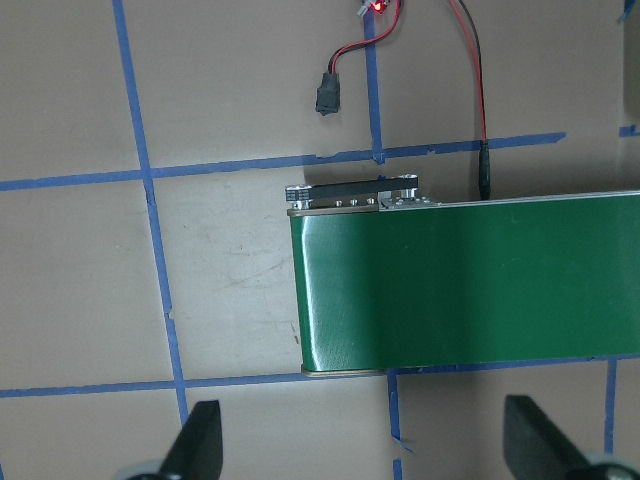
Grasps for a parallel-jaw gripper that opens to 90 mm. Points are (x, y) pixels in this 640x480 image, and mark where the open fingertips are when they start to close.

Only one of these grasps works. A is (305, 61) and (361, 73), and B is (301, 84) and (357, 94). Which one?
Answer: B

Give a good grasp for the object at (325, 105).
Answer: [[307, 92], [349, 93]]

